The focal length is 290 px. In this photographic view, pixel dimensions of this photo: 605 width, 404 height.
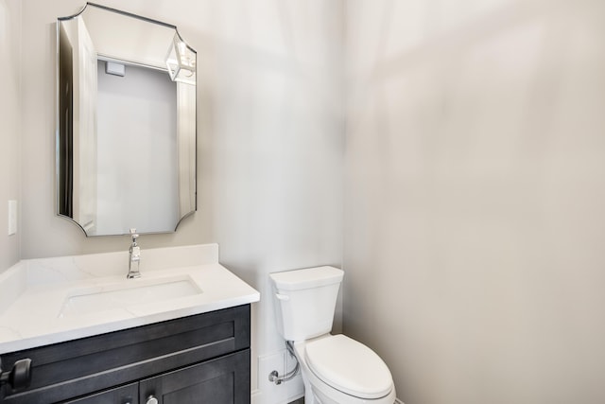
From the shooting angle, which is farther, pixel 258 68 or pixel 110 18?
pixel 258 68

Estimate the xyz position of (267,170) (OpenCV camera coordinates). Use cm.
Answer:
(-21, -19, 176)

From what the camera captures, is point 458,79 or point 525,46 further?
point 458,79

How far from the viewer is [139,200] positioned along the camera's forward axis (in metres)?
1.41

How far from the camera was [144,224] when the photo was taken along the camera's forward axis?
1.41 m

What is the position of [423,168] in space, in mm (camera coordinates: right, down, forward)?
(630, -172, 1516)

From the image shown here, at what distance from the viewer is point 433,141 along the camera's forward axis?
1470 millimetres

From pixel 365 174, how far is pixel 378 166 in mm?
123

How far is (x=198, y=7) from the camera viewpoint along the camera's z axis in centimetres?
153

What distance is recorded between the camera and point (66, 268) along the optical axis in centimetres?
125

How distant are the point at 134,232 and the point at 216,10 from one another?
123 centimetres

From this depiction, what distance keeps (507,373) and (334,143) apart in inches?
59.8

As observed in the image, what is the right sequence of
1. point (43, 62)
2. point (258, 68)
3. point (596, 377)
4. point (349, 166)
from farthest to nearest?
point (349, 166), point (258, 68), point (43, 62), point (596, 377)

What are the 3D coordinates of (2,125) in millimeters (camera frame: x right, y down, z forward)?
(-1040, -265, 1012)

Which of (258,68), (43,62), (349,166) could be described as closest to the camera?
(43,62)

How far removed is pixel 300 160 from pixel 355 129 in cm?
44

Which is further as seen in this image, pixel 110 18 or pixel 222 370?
pixel 110 18

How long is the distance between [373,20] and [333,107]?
22.3 inches

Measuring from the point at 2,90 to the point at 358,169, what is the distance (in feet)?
5.57

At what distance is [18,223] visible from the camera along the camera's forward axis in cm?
117

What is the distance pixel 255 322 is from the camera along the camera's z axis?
5.67 ft

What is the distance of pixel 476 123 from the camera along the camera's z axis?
4.22 feet

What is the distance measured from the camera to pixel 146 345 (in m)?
0.94
